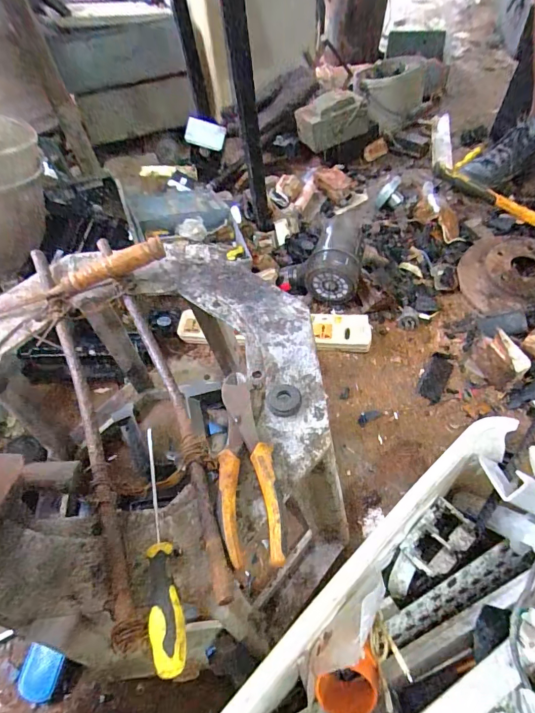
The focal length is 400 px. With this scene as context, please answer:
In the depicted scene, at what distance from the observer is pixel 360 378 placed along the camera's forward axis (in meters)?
0.784

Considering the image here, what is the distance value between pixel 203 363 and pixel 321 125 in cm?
75.6

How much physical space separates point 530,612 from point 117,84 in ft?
4.770

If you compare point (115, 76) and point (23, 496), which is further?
point (115, 76)

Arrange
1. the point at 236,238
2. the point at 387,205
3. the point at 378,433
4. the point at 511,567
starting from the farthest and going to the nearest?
the point at 387,205 > the point at 236,238 > the point at 378,433 > the point at 511,567

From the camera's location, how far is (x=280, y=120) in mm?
1217

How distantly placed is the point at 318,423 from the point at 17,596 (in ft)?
0.880

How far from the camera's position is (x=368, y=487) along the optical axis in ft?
2.216

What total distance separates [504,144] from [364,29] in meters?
1.130

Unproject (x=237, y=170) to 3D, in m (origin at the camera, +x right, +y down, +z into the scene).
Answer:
(-0.080, -0.506, 1.176)

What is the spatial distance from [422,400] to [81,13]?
1166mm

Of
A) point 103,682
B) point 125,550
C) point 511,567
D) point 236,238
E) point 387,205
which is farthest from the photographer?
point 387,205

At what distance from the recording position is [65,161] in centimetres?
119.4

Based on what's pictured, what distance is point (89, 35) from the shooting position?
102.7 centimetres

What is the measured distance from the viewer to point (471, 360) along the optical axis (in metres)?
0.772

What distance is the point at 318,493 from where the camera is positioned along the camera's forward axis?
0.434m

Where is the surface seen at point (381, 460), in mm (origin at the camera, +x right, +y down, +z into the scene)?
(209, 193, 698)

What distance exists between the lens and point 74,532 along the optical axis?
314 mm

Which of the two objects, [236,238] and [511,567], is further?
[236,238]

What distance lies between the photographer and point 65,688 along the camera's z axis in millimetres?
506

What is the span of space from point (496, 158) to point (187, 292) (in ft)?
3.169

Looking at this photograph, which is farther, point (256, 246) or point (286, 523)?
point (256, 246)

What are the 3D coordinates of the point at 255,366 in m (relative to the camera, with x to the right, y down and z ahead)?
(-0.011, 0.013, 0.401)
